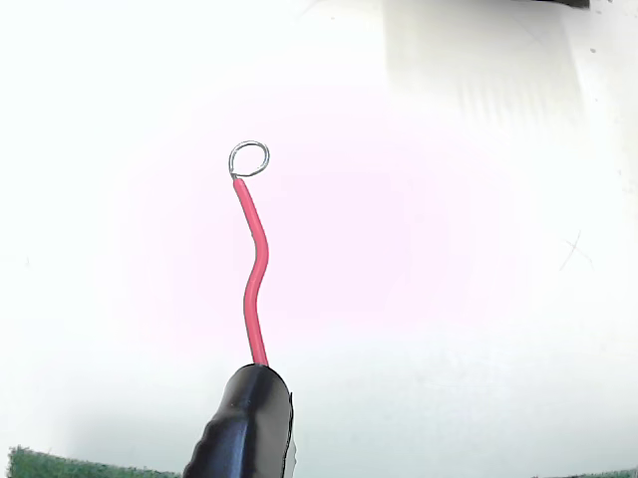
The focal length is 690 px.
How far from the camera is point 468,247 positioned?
260mm

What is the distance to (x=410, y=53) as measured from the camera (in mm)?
301

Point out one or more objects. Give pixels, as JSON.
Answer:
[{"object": "thin red wire", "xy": [256, 279]}]

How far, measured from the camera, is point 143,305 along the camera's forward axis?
0.249 meters

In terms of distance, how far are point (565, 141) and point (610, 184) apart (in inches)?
1.09

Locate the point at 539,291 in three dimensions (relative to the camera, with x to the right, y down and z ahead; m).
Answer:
(0.077, 0.019, 0.253)

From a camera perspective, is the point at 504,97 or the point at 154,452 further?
the point at 504,97

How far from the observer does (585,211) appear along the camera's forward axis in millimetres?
268

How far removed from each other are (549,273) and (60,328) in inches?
7.51

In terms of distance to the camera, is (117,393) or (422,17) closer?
(117,393)

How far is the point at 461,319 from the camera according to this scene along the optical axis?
24.8cm

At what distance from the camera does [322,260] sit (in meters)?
0.257

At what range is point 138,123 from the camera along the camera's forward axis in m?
0.283

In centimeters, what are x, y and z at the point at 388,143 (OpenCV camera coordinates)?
(2.1, -4.0, 27.9)

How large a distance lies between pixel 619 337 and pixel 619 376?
0.64 inches

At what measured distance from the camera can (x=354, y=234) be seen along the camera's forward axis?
0.262 m

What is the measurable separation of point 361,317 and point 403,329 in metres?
0.016
